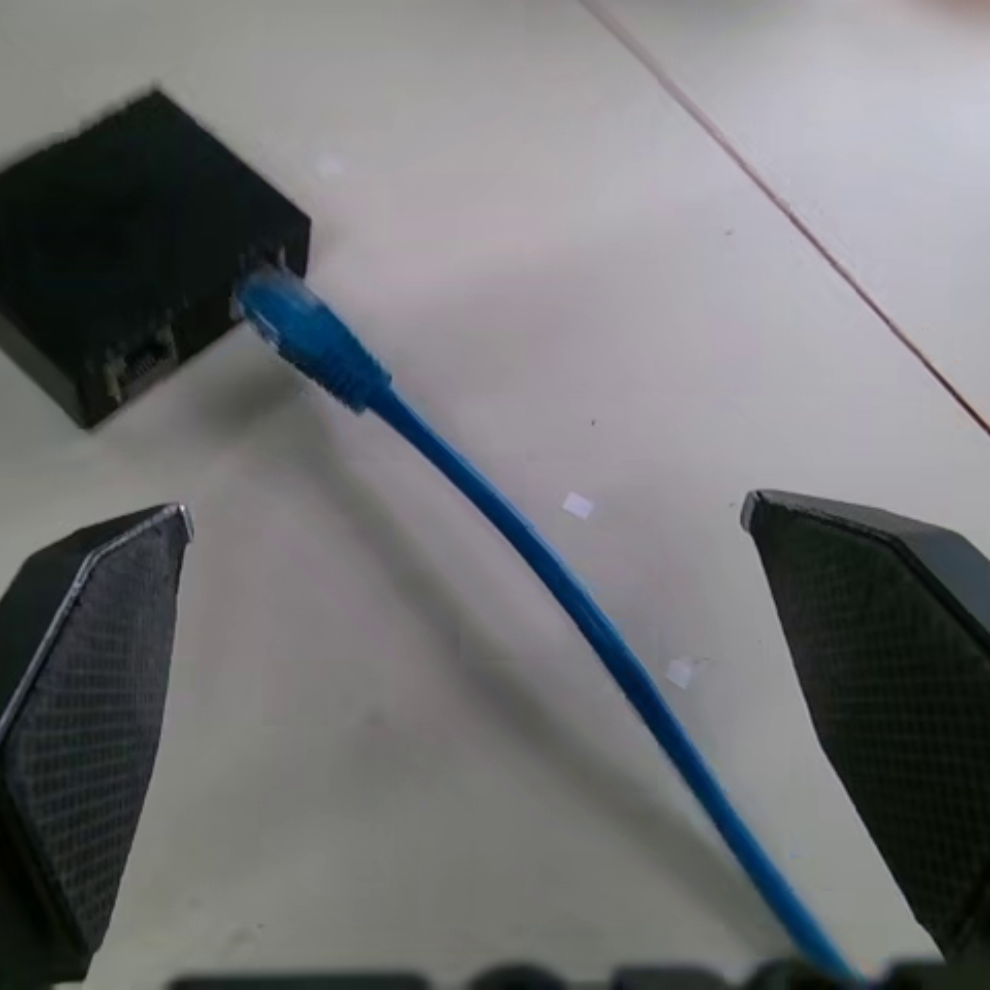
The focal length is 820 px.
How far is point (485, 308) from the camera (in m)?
0.19
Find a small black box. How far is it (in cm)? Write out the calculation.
Position in the image: (97, 256)
Endpoints: (49, 147), (195, 352)
Size in the image = sqrt((195 - 49)**2 + (352 - 147)**2) = 252 px
True size ~ 5.3 cm
Depth = focal length * true size / size in the image = 820 * 5.3 / 252 = 17.2 cm
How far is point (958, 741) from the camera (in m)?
0.07
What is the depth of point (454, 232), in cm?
20.2
